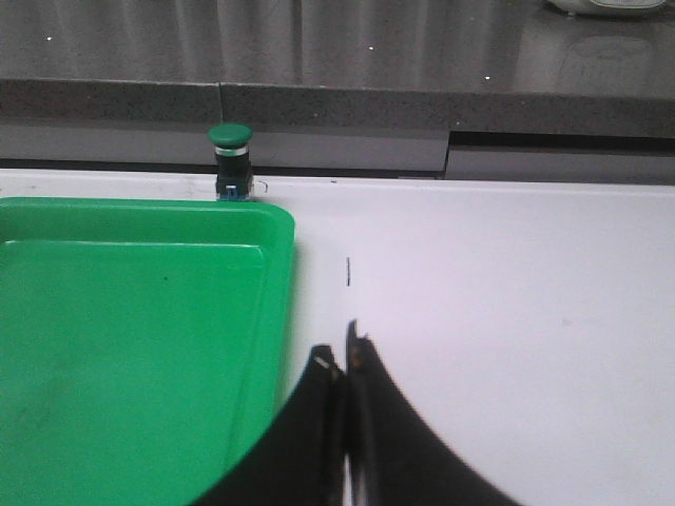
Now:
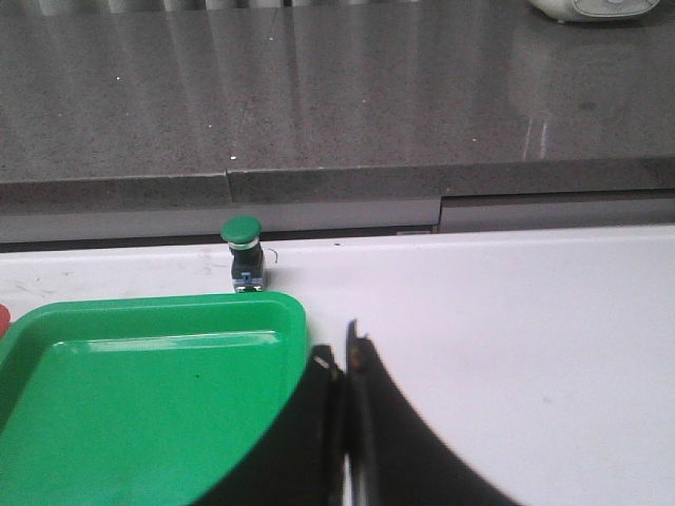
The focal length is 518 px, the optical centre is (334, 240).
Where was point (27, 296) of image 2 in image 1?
out of view
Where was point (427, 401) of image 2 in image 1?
[427, 316]
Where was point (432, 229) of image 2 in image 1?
[437, 176]
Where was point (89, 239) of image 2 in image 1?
[63, 159]
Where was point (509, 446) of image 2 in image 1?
[523, 361]
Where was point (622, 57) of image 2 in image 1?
[637, 37]
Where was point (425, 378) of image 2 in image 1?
[426, 296]
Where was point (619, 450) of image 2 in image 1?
[652, 373]
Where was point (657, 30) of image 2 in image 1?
[670, 24]
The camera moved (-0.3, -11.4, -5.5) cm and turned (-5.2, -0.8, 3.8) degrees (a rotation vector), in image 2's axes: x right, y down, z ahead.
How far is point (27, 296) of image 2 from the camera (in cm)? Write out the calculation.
Match in image 1: out of view, so can't triangulate
Depth by eye ≈ 53.6 cm
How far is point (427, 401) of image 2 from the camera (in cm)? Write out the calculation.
Match in image 1: (427, 316)
Lens distortion: small
Without the rotation = (427, 316) rotated by (5.2, 0.8, -3.8) degrees = (437, 262)
Shift in y = 262 - 401 = -139 px
Pixels from centre = 262 - 240 = 22 px
Depth = (focal length × move down - pixels from centre × move ahead) / shift = (518 × (-11.4) - 22 × (-5.5)) / (-139) = (-5905.2 - (-121)) / (-139) = -5784.2 / (-139) = 41.6 cm
